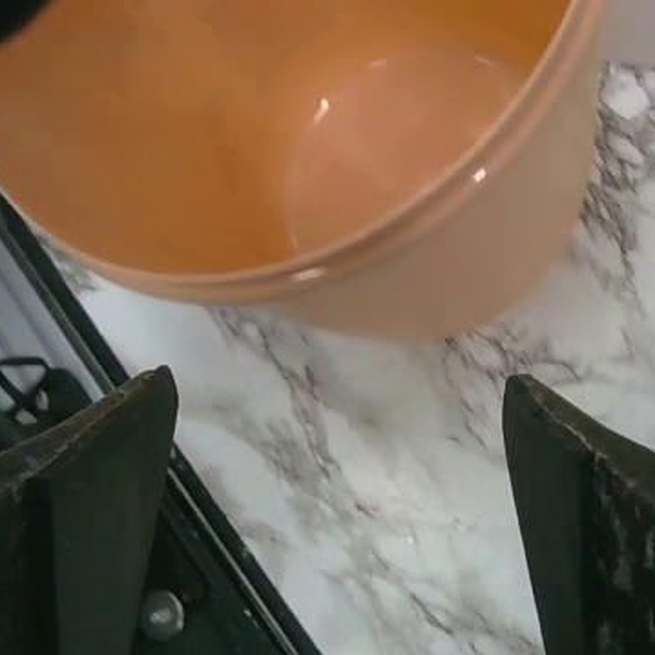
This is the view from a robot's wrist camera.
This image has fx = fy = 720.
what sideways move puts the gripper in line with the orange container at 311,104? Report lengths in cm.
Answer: left 2.8 cm
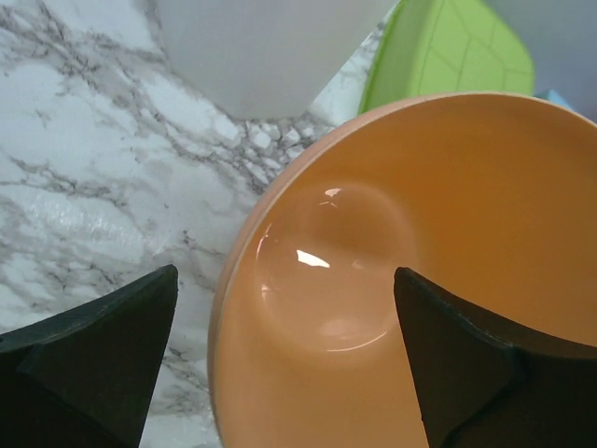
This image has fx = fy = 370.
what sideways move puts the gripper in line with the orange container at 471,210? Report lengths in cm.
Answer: right 11.1 cm
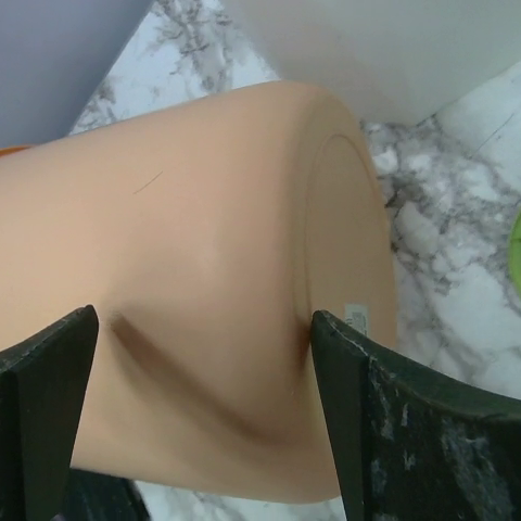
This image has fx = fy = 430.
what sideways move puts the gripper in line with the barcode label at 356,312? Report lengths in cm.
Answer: right 7.0 cm
